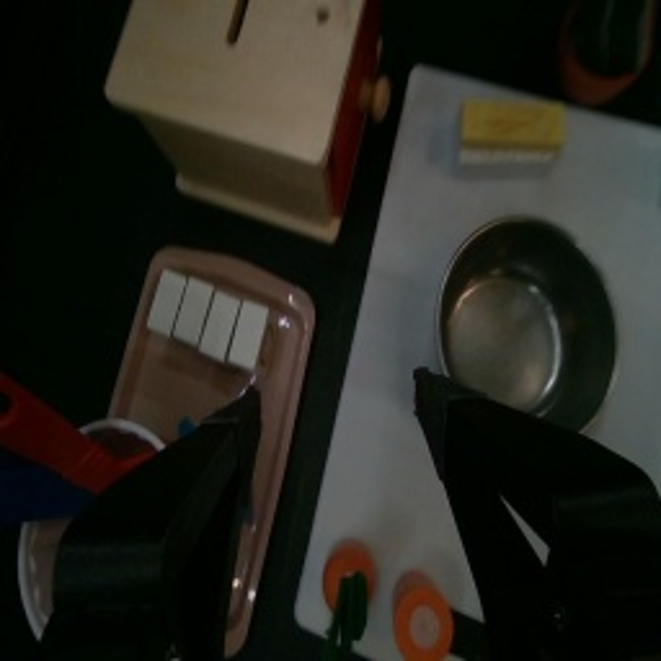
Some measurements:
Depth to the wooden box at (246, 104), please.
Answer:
~25.7 cm.
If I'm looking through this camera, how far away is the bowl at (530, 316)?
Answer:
~30.6 cm.
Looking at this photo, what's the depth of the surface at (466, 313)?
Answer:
~31.4 cm.
